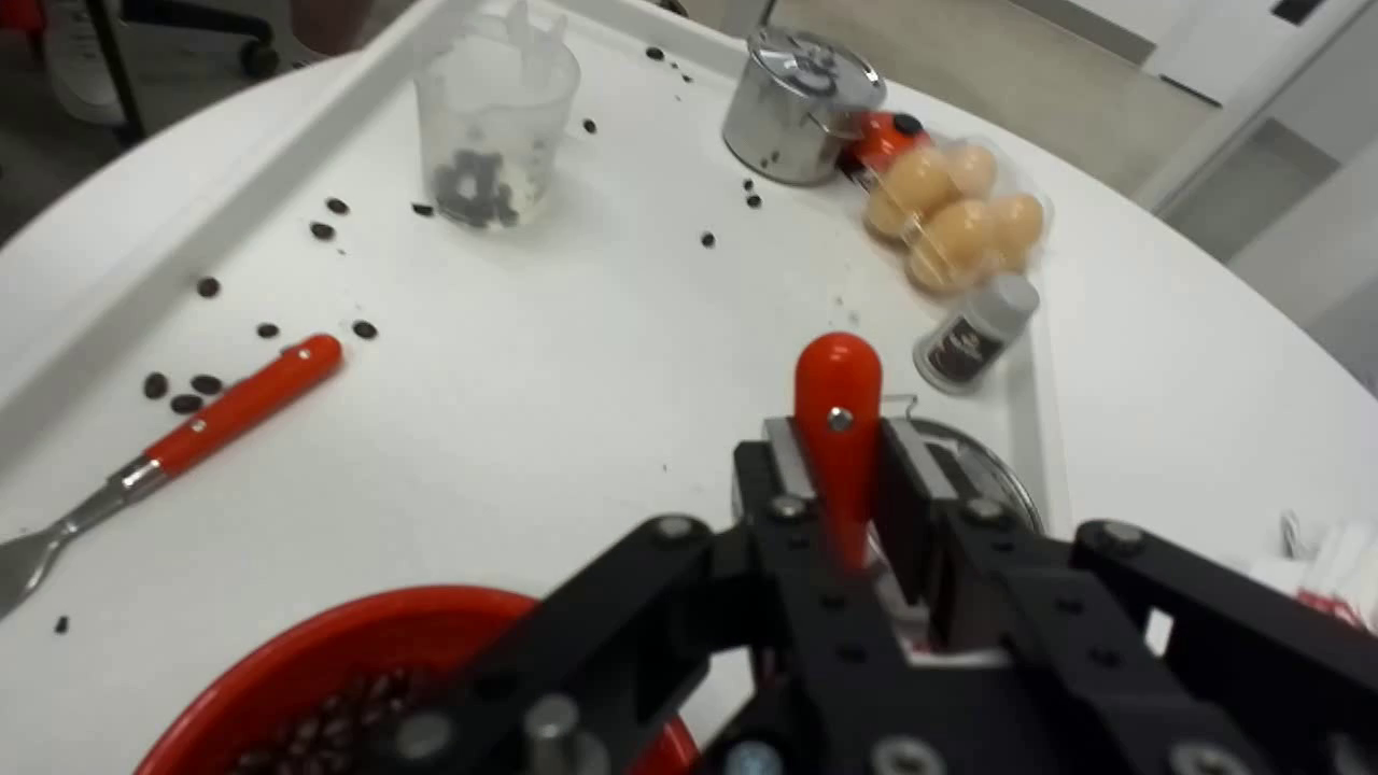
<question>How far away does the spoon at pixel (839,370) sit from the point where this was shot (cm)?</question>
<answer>It's about 16.4 cm away.</answer>
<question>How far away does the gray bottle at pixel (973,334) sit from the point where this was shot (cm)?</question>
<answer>It's about 43.3 cm away.</answer>
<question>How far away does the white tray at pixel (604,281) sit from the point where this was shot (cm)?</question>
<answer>It's about 42.8 cm away.</answer>
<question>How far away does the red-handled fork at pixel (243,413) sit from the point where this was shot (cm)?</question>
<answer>It's about 30.9 cm away.</answer>
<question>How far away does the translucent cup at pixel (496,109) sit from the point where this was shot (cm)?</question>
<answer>It's about 36.7 cm away.</answer>
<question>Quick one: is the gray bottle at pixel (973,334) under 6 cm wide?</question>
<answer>Yes.</answer>
